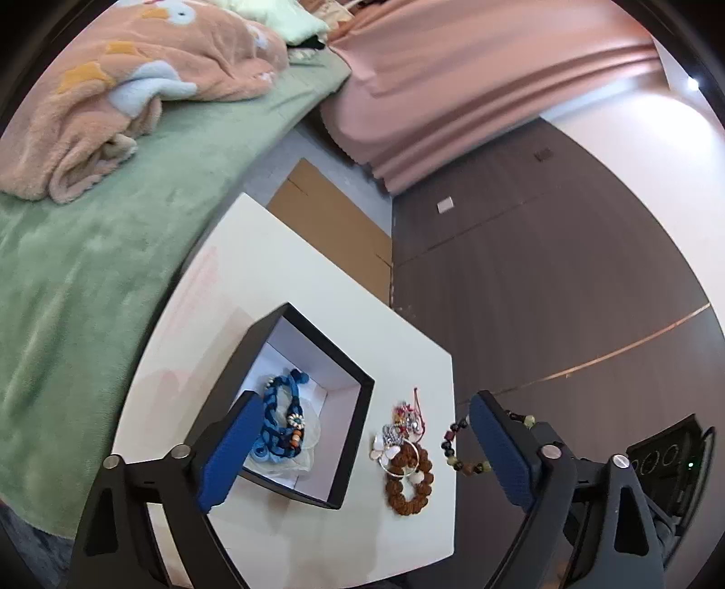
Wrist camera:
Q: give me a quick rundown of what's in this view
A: A two-jawed gripper is over a white table, holding a beaded bracelet near the table's right edge. On the table are an open box with a blue braided item inside and a small group of bracelets and trinkets. A bed with a fuzzy patterned blanket is on the left, with a pink curtain and a dark wall behind.
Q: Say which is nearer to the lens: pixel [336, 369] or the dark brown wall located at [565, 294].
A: pixel [336, 369]
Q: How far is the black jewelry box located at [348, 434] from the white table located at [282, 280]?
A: 16 cm
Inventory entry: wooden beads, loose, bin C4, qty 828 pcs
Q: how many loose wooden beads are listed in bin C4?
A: 828 pcs
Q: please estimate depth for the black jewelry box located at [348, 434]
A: 20 cm
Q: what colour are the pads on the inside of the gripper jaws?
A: The pads are dark blue.
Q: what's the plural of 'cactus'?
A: cacti or cactuses
